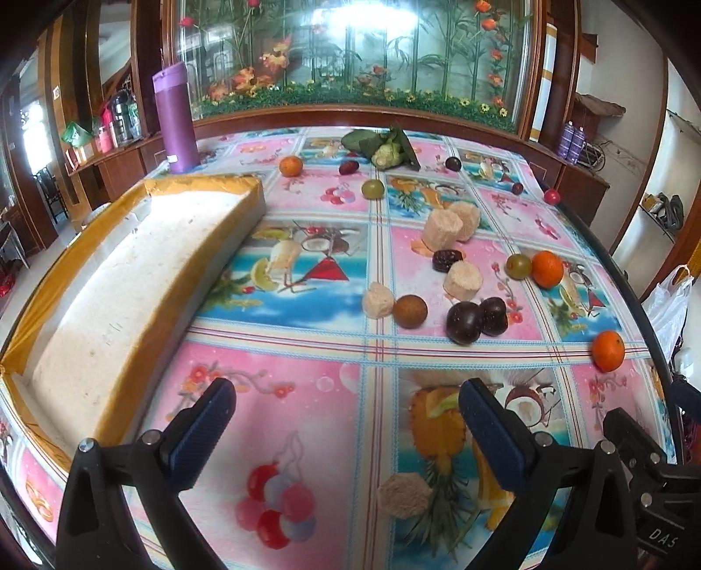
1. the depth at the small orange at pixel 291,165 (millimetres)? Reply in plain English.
From the viewpoint of this photo, the small orange at pixel 291,165 is 323 mm away.
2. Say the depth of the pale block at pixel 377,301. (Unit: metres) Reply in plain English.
The estimated depth of the pale block at pixel 377,301 from the camera is 0.17 m.
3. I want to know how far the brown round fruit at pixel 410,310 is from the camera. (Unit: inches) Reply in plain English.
From where the picture was taken, the brown round fruit at pixel 410,310 is about 7 in away.
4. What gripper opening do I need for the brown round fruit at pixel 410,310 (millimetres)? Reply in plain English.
The width of the brown round fruit at pixel 410,310 is 23 mm.
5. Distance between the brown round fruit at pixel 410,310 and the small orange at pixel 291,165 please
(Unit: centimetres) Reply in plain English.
The real-world distance between the brown round fruit at pixel 410,310 and the small orange at pixel 291,165 is approximately 27 cm.
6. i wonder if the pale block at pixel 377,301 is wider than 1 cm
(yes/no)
yes
